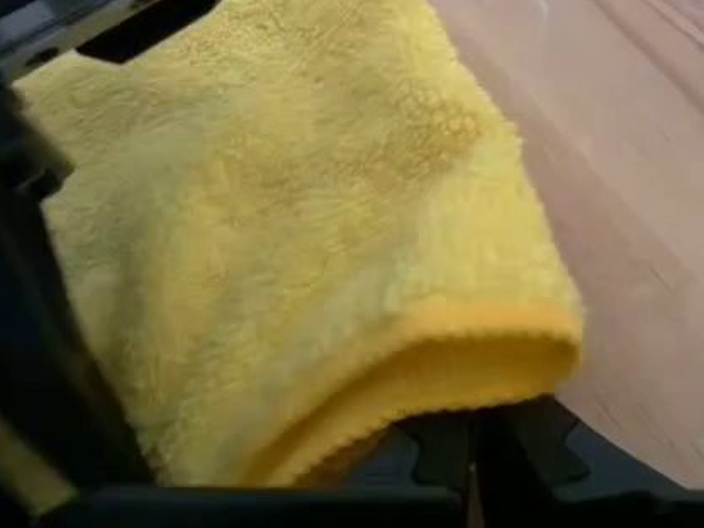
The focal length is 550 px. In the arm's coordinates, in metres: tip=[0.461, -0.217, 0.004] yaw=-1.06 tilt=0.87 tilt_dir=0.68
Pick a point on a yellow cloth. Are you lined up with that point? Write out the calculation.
Yellow cloth: pixel (323, 287)
Spot straight below the gripper: (473, 379)
Error right in the picture ≈ -0.026 m
Error up in the picture ≈ 0.015 m
Picture right, in the arm's axes = (cos(yaw), sin(yaw)) = (cos(-1.06), sin(-1.06)) = (0.489, -0.872)
Picture up, in the arm's axes = (-sin(yaw), cos(yaw)) = (0.872, 0.489)
Move = error right * picture right + error up * picture up = -0.026 * (0.489, -0.872) + 0.015 * (0.872, 0.489) = (0.000, 0.030) m
New position = tip + move = (0.461, -0.217) + (0.000, 0.030) = (0.461, -0.187) m
Distance to move = sqrt(0.000^2 + 0.030^2) = 0.030 m
Lined up (within 0.02 m)? 0.030 >= 0.02, so no
